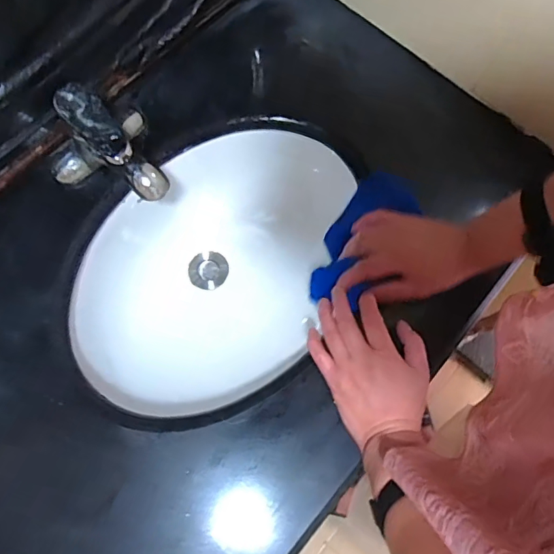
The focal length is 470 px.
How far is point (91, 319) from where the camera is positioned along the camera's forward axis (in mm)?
629

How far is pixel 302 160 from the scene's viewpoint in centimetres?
70.4

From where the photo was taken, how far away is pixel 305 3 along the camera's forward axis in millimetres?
686

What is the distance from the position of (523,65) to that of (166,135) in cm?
44.3

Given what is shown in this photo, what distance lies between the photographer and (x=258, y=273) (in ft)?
2.36

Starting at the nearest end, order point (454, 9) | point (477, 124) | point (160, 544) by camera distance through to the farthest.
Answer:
point (160, 544)
point (454, 9)
point (477, 124)

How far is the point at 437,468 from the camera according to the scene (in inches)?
15.31

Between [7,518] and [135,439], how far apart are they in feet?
0.47

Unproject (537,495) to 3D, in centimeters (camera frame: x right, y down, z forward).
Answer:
(17.0, 14.2, 30.6)

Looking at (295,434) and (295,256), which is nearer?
(295,434)

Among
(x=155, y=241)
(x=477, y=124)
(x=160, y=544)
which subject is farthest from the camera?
(x=155, y=241)

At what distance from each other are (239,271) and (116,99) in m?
0.29

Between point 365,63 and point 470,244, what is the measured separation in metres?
0.30

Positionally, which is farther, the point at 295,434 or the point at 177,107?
the point at 177,107

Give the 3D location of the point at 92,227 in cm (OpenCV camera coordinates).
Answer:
(-22.9, -6.1, 58.2)

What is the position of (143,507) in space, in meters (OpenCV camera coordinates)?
(-0.137, 0.237, 0.482)

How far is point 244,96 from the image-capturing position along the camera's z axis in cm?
65.1

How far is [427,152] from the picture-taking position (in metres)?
0.62

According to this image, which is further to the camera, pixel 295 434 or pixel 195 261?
pixel 195 261

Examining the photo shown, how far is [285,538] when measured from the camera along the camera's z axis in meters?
0.47

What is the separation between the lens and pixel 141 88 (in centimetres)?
62.0

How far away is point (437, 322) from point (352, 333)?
9.45 inches

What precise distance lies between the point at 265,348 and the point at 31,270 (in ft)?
1.05
